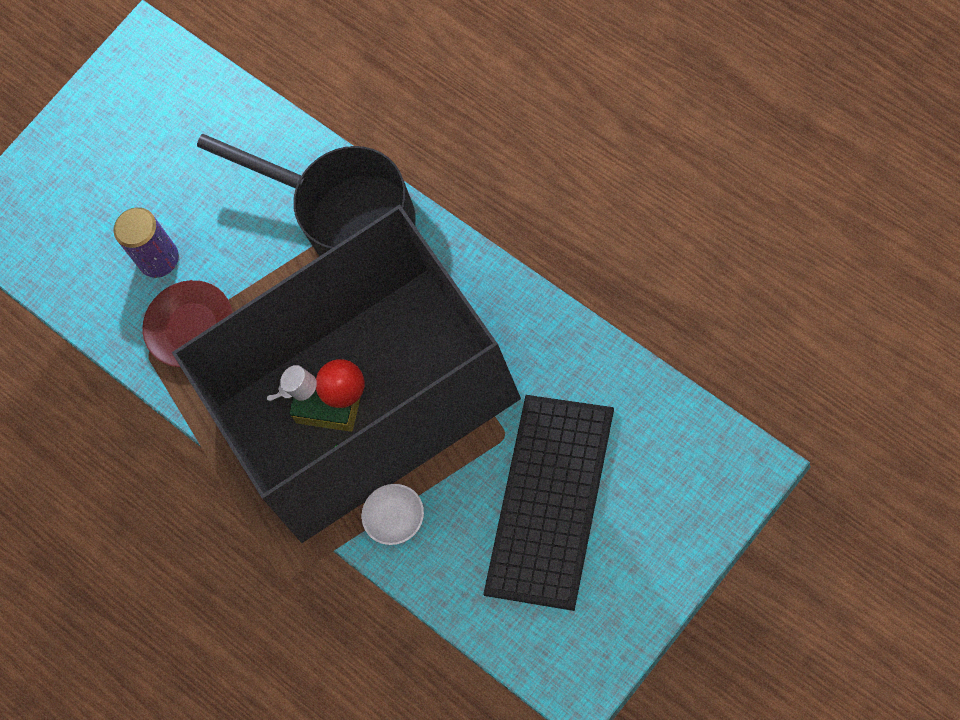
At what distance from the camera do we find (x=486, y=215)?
153.87 inches

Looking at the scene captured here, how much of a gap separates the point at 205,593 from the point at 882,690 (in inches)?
47.59

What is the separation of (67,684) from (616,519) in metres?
1.279

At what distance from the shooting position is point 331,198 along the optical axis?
10.381 feet

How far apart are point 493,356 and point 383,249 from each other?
0.263 m

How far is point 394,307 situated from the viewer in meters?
3.082

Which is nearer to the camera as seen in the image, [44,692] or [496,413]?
[496,413]

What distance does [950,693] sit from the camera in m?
3.450

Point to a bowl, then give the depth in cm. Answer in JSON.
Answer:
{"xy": [392, 514], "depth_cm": 296.4}

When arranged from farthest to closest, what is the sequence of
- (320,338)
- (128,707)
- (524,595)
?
(128,707) → (320,338) → (524,595)

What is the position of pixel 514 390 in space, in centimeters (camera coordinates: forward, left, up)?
(296.0, -4.9, -4.4)

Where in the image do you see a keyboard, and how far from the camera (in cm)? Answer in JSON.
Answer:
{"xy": [549, 502], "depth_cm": 292.0}

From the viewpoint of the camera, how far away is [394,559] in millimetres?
2945

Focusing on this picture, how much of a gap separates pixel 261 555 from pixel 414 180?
78.2 cm

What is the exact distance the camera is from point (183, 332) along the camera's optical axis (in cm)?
312.3

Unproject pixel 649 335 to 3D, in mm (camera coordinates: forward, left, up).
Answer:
(3767, -310, 45)

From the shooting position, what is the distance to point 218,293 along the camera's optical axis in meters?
3.121

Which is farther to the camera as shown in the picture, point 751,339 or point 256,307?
point 751,339

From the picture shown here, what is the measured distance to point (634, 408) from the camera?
2967 millimetres
